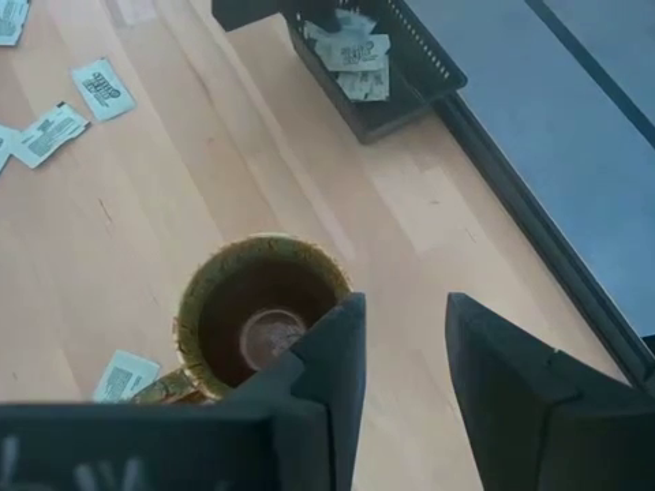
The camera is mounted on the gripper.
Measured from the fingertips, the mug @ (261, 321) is 251 mm away.
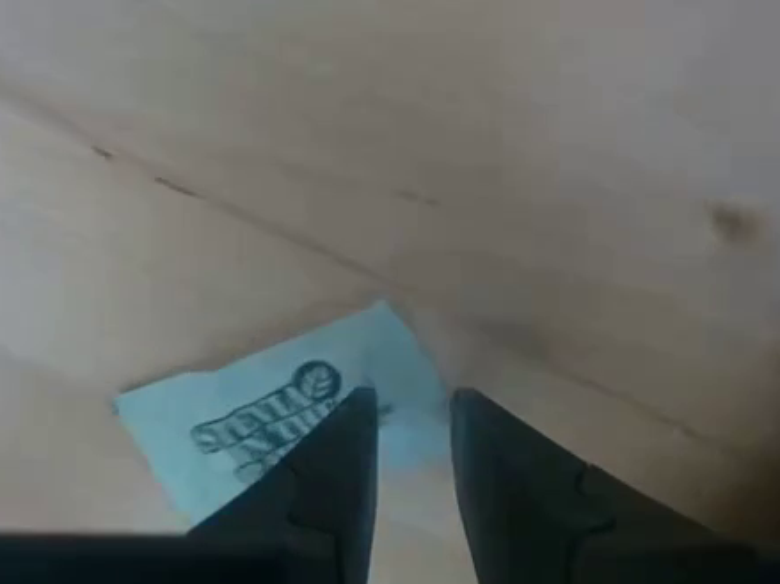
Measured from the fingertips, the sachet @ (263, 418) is 30 mm away.
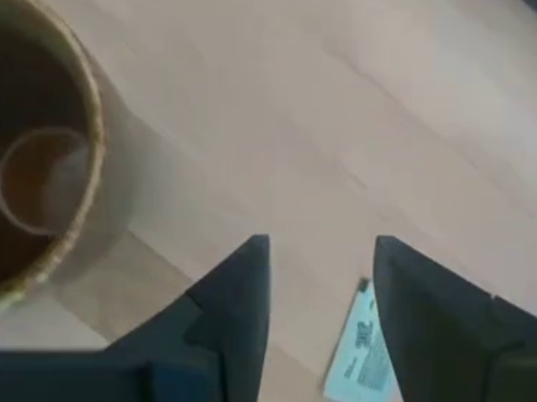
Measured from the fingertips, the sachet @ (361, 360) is 152 mm away.
